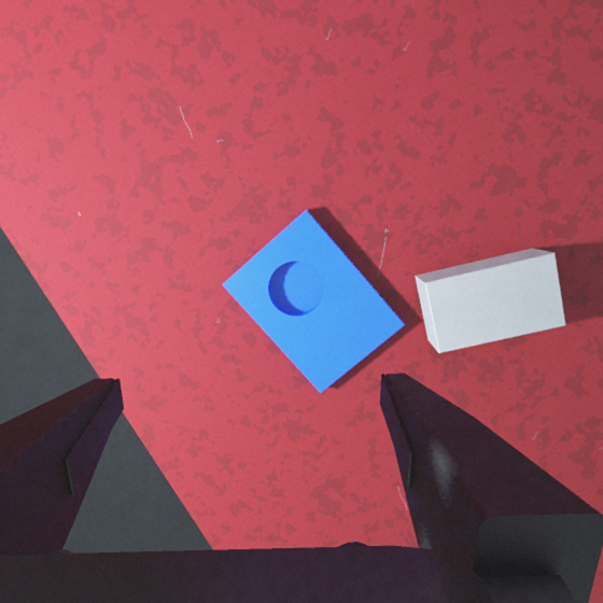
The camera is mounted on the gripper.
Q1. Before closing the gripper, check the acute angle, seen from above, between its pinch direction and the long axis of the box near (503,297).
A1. 13 deg

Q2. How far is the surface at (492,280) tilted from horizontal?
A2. 0 deg

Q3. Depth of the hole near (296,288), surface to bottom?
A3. 1.1 cm

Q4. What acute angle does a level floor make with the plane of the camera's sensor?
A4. 11 deg

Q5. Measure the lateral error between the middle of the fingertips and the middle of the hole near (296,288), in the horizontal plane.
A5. 1.1 cm

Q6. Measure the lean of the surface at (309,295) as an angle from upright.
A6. 90 deg

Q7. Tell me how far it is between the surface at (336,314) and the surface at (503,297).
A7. 11.1 cm

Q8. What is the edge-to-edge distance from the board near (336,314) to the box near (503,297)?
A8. 1.5 cm

